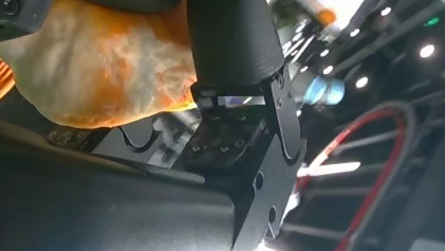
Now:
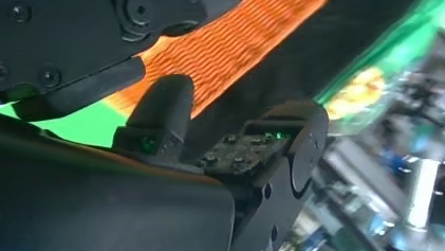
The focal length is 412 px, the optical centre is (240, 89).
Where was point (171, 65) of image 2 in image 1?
out of view
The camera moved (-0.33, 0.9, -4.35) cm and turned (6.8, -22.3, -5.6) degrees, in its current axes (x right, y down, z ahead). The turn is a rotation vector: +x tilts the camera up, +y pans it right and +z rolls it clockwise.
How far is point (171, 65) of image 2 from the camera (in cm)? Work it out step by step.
Same point in image 1: out of view, so can't triangulate
Depth by eye ~ 47.8 cm
